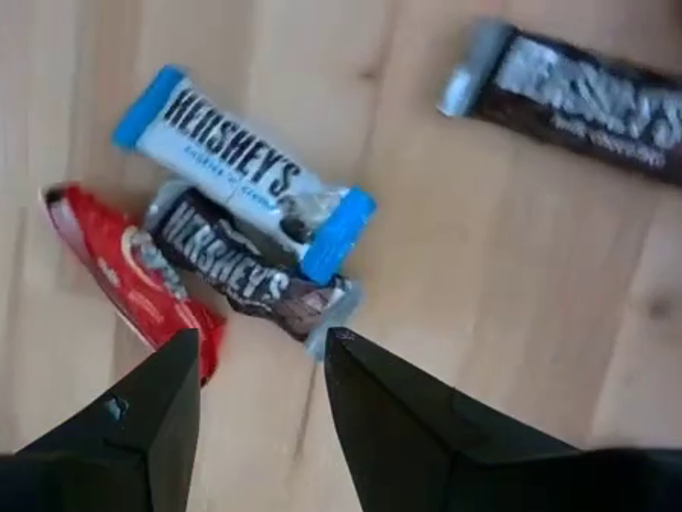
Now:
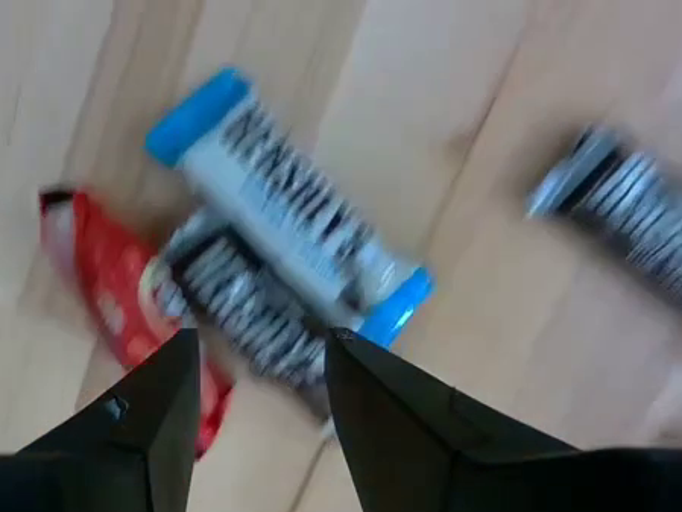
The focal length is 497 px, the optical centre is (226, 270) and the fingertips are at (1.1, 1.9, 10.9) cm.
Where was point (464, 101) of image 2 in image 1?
[364, 32]
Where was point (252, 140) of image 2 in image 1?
[188, 115]
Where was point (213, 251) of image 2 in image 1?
[180, 211]
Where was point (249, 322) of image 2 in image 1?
[215, 261]
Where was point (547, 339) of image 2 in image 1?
[500, 227]
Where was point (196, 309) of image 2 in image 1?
[172, 259]
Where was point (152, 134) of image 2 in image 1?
[118, 129]
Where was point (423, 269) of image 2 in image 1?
[358, 189]
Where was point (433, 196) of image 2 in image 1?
[357, 124]
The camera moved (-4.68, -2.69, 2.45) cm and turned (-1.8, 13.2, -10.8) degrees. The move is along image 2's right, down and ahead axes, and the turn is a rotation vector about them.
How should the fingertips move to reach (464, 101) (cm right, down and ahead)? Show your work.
Same point in image 1: (364, 32)
Lens distortion: small
Corrected for the turn = (364, 32) rotated by (1.8, -13.2, 10.8) degrees = (290, 43)
Disparity in x = 290 - 464 = -174 px
Pixels from centre = 290 - 226 = 64 px
Depth = (focal length · move right - pixels from centre · move ahead) / disparity = (497 · (-4.68) - 64 · 2.45) / (-174) = (-2325.96 - 156.8) / (-174) = -2482.76 / (-174) = 14.3 cm
Right of the camera = (x - centre x) · depth / focal length = (464 - 226) · 14.3 / 497 = 6.8 cm
Down from the camera = (y - centre y) · depth / focal length = (101 - 270) · 14.3 / 497 = -4.9 cm
From the fingertips = (right, down, depth) - fingertips = (6.8, -4.9, 14.3) - (1.1, 1.9, 10.9) = (5.7, -6.8, 3.4) cm
Would the fingertips close on that exact spot? no
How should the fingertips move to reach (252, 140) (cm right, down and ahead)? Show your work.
Same point in image 1: (188, 115)
Lens distortion: small
Corrected for the turn = (188, 115) rotated by (1.8, -13.2, 10.8) degrees = (102, 76)
Disparity in x = 102 - 252 = -150 px
Pixels from centre = 102 - 226 = -124 px
Depth = (focal length · move right - pixels from centre · move ahead) / disparity = (497 · (-4.68) - (-124) · 2.45) / (-150) = (-2325.96 - (-303.8)) / (-150) = -2022.16 / (-150) = 13.5 cm
Right of the camera = (x - centre x) · depth / focal length = (252 - 226) · 13.5 / 497 = 0.7 cm
Down from the camera = (y - centre y) · depth / focal length = (140 - 270) · 13.5 / 497 = -3.5 cm
From the fingertips = (right, down, depth) - fingertips = (0.7, -3.5, 13.5) - (1.1, 1.9, 10.9) = (-0.4, -5.4, 2.6) cm
Would the fingertips close on that exact spot? no
